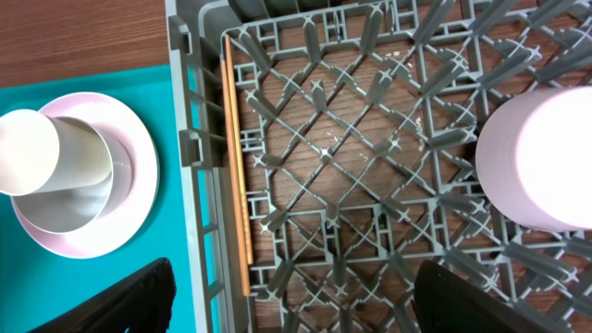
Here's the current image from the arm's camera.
Q1. Which is nearer to the fingers' tips: the wooden chopstick at (228, 49) or the teal tray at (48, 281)?
A1. The wooden chopstick.

Q2. am i left of the cup at (54, 154)
(yes/no)
A2. No.

Q3. Quick check: fingertips to the cup at (54, 154), along the approach axis, how far?
A3. 165 millimeters.

